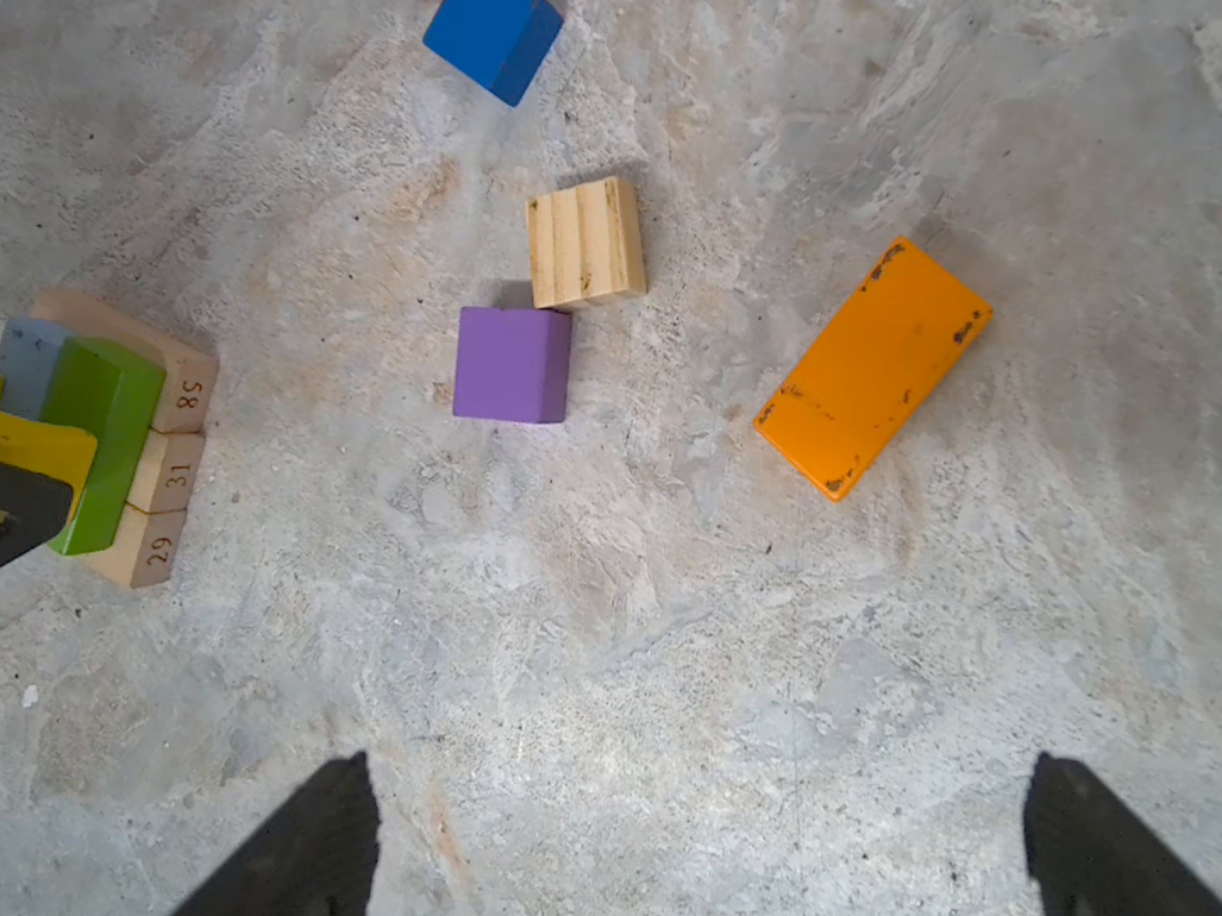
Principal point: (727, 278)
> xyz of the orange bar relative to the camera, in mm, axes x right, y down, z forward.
[44, 4, 196]
